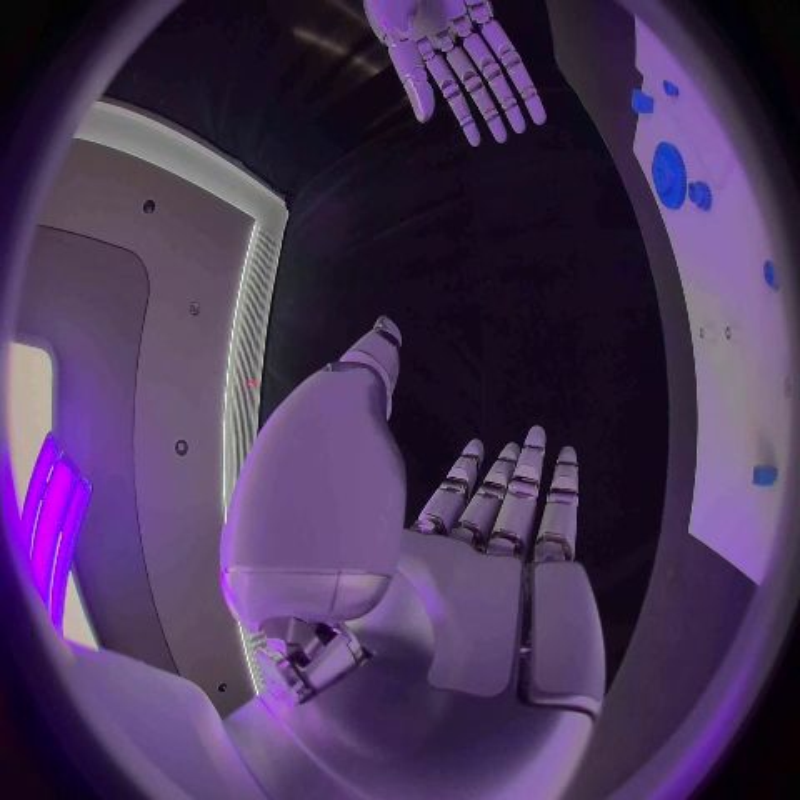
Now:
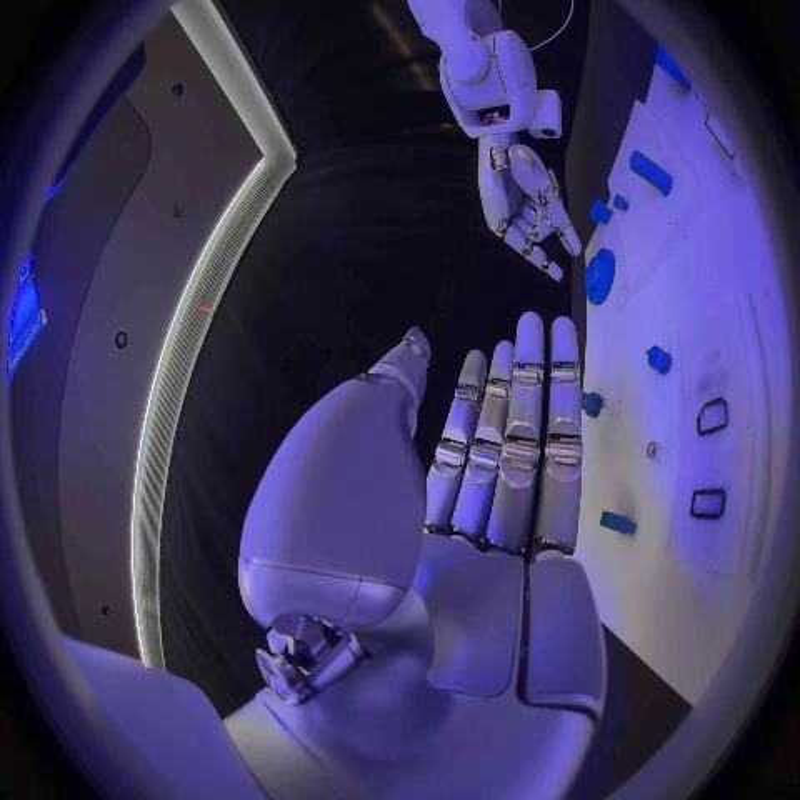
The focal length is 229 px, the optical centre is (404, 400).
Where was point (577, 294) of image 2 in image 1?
[640, 202]
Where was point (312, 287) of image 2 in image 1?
[345, 317]
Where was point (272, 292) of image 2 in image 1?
[308, 340]
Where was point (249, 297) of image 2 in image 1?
[288, 355]
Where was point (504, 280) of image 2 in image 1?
[540, 218]
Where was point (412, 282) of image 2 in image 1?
[446, 264]
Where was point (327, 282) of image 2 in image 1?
[359, 305]
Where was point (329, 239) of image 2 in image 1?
[346, 262]
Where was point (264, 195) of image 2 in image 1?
[269, 254]
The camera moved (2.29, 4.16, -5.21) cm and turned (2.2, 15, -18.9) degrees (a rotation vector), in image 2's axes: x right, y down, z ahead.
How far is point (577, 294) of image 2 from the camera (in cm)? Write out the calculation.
Same point in image 1: (640, 202)
Lens distortion: too large to triangulate
Depth ≈ 28.6 cm
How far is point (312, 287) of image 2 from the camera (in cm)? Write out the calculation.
Same point in image 1: (345, 317)
Lens distortion: too large to triangulate
Depth ≈ 78.5 cm
